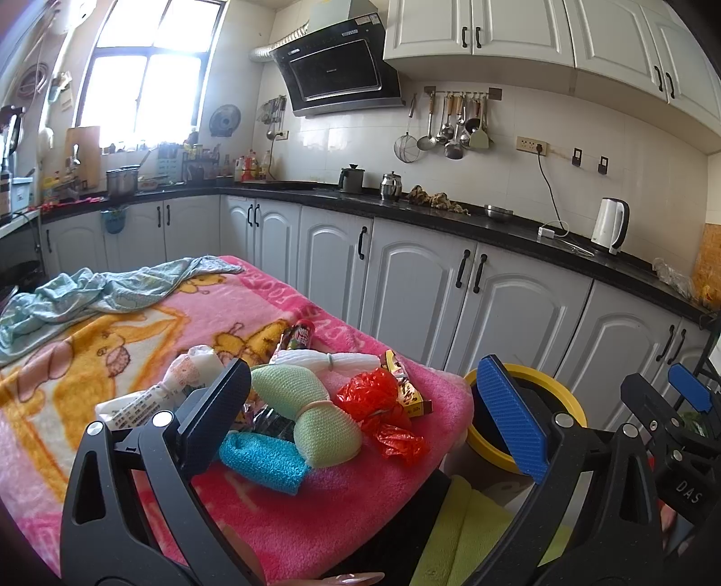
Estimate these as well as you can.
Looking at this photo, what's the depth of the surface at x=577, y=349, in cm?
65.9 centimetres

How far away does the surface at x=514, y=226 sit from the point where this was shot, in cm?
100.0 centimetres

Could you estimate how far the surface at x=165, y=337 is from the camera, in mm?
381 millimetres

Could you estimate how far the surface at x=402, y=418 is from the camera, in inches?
10.5 inches

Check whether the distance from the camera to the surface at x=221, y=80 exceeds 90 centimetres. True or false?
true

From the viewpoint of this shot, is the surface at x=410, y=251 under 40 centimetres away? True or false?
false

